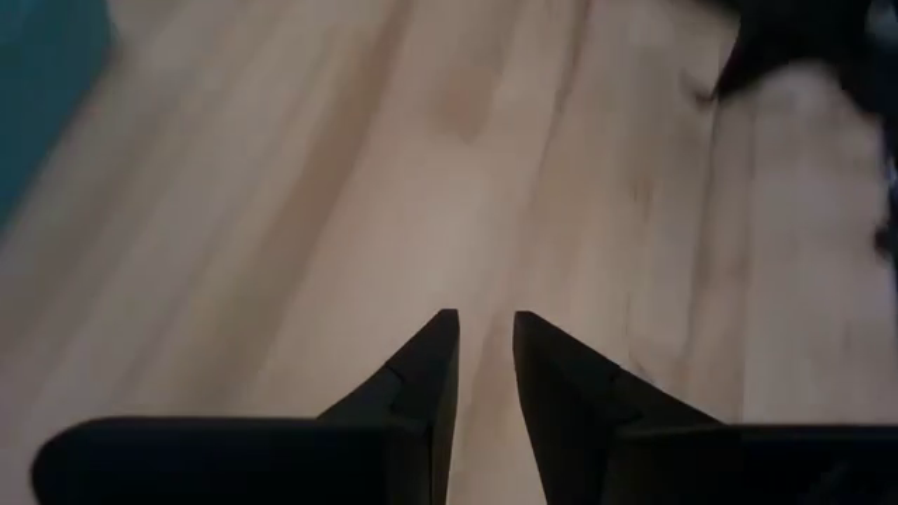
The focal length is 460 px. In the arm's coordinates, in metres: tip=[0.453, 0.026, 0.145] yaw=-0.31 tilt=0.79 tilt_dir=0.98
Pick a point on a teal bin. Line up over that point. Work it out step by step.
Teal bin: at (54, 30)
Spot straight below the gripper: (395, 397)
Offset right in the picture ≈ -0.167 m
Offset up in the picture ≈ 0.142 m
Picture right, in the arm's axes = (cos(yaw), sin(yaw)) = (cos(-0.31), sin(-0.31)) = (0.952, -0.305)
Picture up, in the arm's axes = (-sin(yaw), cos(yaw)) = (0.305, 0.952)
Move = offset right × picture right + offset up × picture up = -0.167 × (0.952, -0.305) + 0.142 × (0.305, 0.952) = (-0.116, 0.186) m
Goal = tip + move = (0.453, 0.026) + (-0.116, 0.186) = (0.337, 0.212) m
Length of the move = √((-0.116)² + 0.186²) = 0.219 m
Lined up before the move (within 0.02 m)? 0.219 ≥ 0.02, so no
